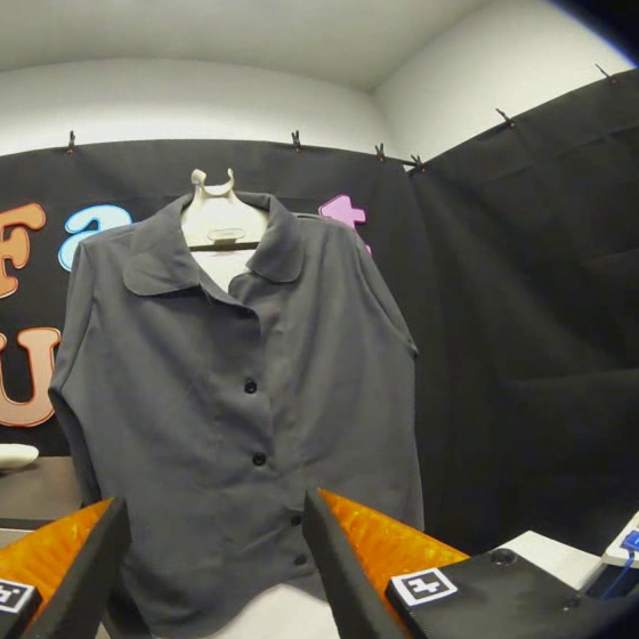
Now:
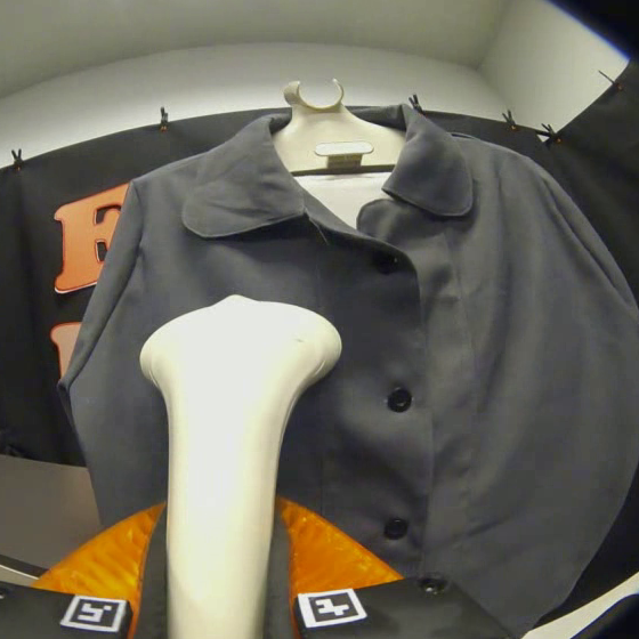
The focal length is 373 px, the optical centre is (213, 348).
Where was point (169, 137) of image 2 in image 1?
[74, 159]
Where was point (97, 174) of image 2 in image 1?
[5, 190]
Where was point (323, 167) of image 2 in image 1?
[211, 244]
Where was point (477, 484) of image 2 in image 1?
[301, 431]
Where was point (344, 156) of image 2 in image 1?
[225, 240]
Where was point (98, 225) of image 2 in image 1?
[5, 242]
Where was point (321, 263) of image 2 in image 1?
[206, 312]
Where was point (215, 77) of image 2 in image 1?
[116, 95]
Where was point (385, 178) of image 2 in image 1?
[248, 257]
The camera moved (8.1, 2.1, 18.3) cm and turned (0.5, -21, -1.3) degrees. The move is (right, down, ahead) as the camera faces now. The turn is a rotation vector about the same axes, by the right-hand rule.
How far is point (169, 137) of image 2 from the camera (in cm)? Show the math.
In image 1: (74, 159)
Lens distortion: too large to triangulate
Depth ≈ 99.0 cm
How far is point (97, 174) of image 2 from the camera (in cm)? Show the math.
In image 1: (5, 190)
Lens distortion: too large to triangulate
Depth ≈ 103.8 cm
